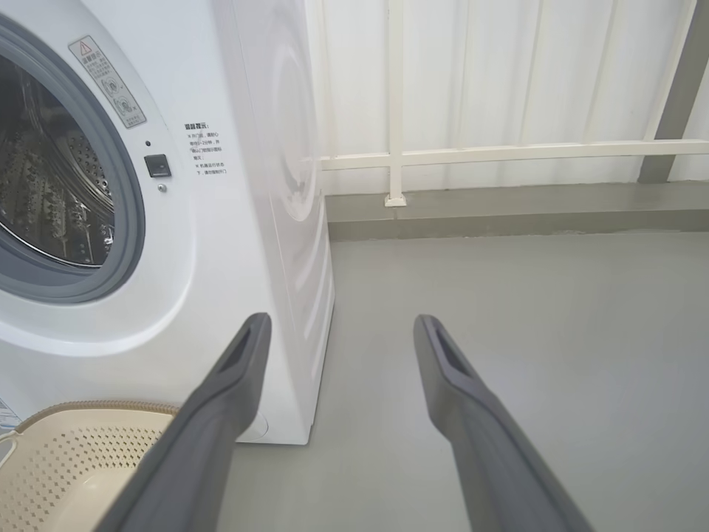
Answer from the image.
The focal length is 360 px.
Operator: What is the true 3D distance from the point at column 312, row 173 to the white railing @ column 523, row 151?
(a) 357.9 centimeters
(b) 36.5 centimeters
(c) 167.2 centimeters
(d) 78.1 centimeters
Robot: d
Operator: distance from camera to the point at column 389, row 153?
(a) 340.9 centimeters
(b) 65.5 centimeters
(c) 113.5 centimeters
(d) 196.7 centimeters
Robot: c
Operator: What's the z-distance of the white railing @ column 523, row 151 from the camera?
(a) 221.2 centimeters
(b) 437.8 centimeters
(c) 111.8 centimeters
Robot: c
